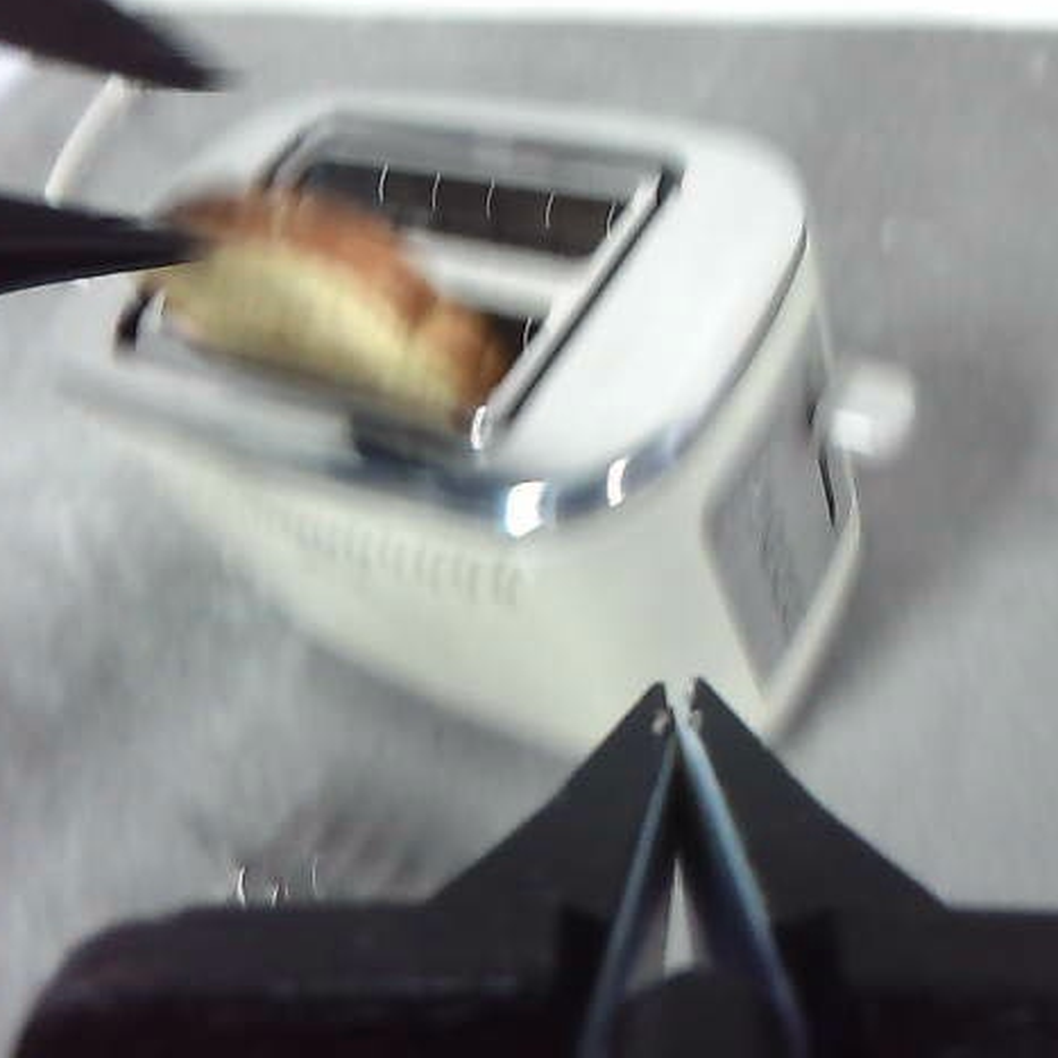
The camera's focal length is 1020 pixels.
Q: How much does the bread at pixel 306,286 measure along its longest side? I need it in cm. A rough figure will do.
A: 8cm
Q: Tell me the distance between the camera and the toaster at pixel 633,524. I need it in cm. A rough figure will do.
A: 26cm
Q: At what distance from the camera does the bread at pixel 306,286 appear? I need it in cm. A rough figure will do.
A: 27cm
